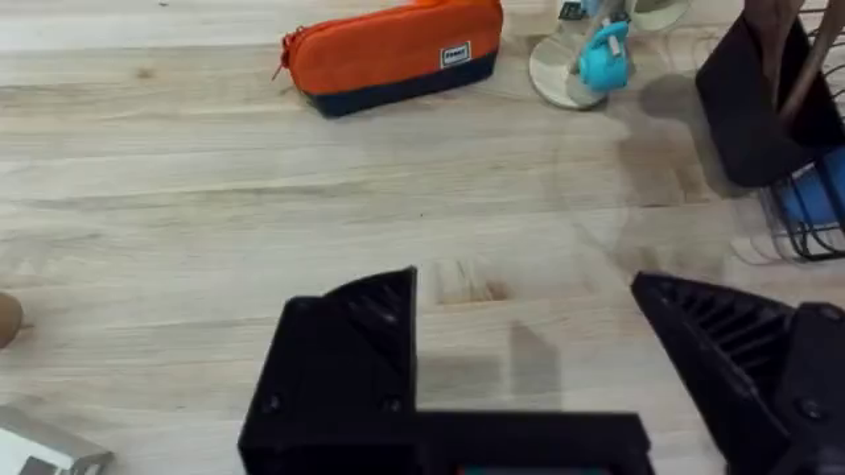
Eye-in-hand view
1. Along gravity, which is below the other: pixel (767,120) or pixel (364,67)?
Pixel (364,67) is lower.
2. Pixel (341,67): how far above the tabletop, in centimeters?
Its height is 6.0 centimetres.
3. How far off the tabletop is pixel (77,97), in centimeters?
It's 0.0 centimetres up.
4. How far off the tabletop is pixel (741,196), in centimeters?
It's 0.0 centimetres up.
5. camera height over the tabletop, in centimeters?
It's 48.2 centimetres up.
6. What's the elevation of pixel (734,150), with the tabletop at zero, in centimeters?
Its height is 5.5 centimetres.
